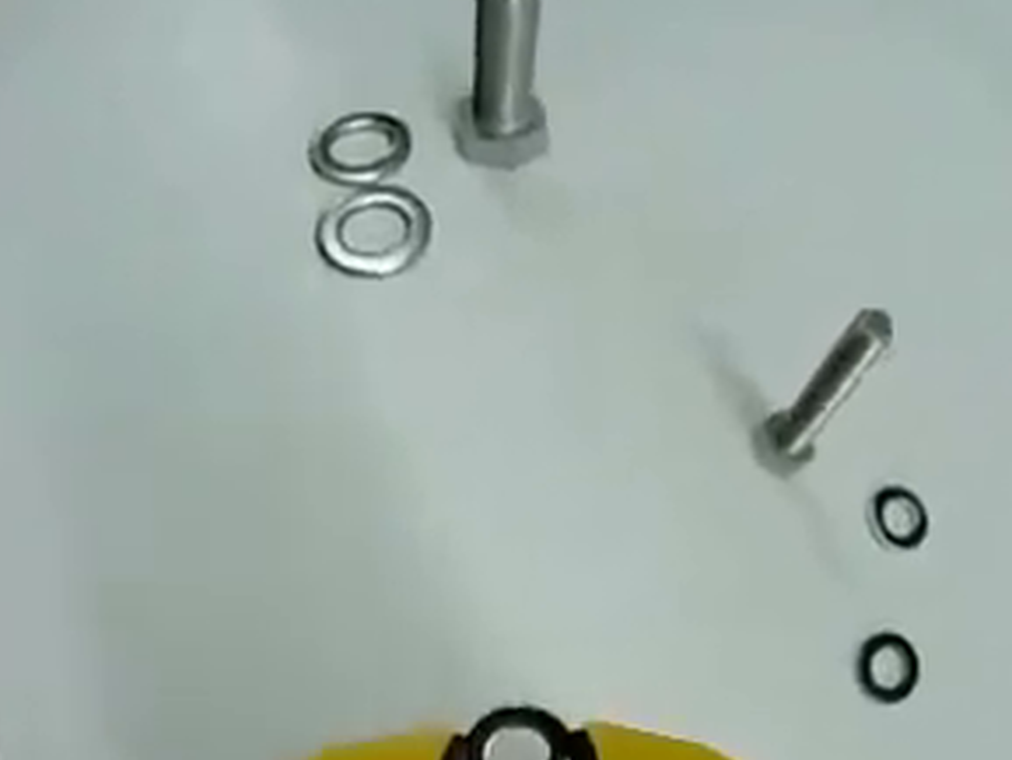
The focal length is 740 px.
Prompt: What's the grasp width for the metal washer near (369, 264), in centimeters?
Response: 3.6

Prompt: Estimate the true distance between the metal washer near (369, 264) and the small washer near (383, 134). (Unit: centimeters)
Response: 6.0

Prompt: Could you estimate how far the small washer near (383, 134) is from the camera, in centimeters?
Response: 25.0

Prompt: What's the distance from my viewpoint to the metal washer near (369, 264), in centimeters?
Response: 22.1

